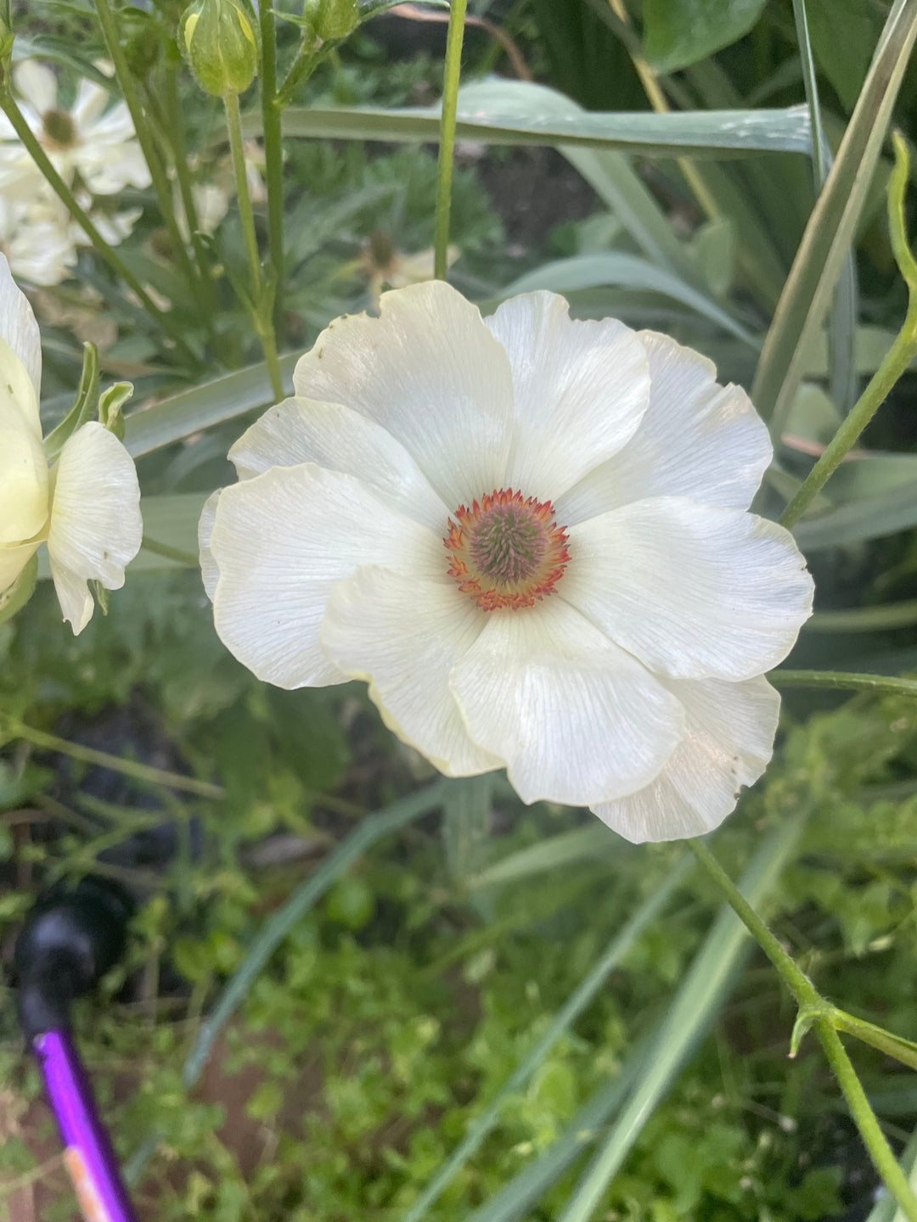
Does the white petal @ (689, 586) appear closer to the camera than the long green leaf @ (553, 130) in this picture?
Yes
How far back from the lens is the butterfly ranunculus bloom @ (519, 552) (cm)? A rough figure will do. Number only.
14
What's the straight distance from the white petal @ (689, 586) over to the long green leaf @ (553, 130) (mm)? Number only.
81
